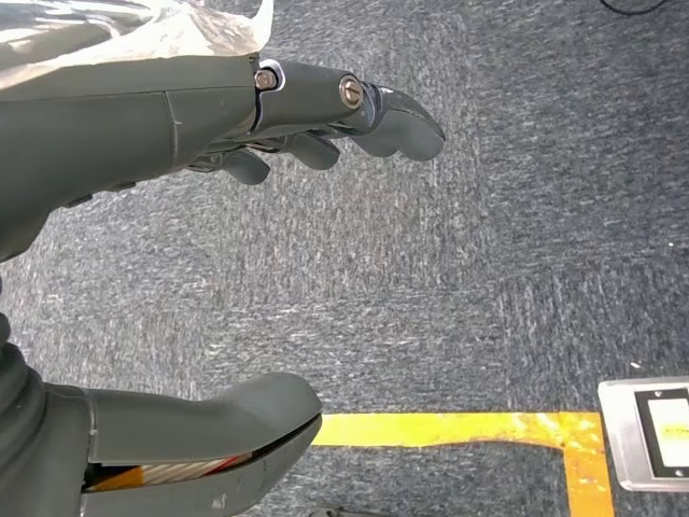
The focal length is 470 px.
Input: Quick one: depth of the metal floor plate near (674, 434)? Use centimetres. Format: JSON
Output: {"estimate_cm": 54.2}
Input: Find the distance between the spot at (74, 253) and the camera. Use centimetres. Format: JSON
Output: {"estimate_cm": 99.6}
Input: Find the distance between the spot at (494, 93) and the camera. Use centimetres. Format: JSON
Output: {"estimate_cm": 76.7}
